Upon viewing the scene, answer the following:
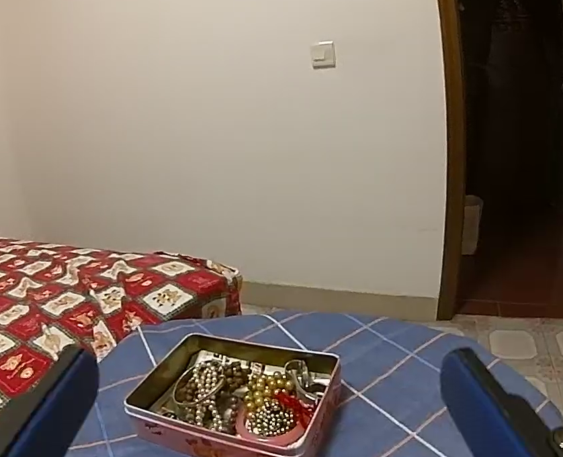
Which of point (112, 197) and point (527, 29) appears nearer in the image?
point (112, 197)

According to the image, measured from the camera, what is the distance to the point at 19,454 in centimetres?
6.1

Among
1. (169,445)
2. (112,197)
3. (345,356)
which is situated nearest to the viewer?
(169,445)

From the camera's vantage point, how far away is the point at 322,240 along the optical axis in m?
1.659

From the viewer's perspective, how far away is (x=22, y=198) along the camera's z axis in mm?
2268

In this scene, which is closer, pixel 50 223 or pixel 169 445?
pixel 169 445

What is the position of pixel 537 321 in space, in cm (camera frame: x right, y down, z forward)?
(107.8, 38.6, 145.7)

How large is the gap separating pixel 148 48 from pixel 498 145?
2426 mm

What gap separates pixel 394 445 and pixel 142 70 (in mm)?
1781

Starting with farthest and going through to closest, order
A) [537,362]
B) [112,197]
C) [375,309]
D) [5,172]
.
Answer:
[5,172] > [112,197] > [375,309] > [537,362]

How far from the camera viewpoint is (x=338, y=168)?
5.057ft

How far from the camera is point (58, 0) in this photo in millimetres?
1707

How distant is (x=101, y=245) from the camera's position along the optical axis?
2.106 m

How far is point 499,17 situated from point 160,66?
2353 mm

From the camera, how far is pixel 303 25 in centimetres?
139.6

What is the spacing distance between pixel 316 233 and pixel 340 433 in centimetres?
129.4

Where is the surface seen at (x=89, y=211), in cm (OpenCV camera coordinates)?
(-104.6, -9.4, 206.8)

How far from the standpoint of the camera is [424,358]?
46.8cm

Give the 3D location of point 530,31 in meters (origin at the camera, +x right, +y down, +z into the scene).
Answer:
(1.799, -1.415, 2.308)

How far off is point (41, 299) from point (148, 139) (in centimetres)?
122.8

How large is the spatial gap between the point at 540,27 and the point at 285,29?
2.157 m

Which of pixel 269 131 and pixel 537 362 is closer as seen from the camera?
pixel 537 362

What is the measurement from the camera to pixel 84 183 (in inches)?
79.34
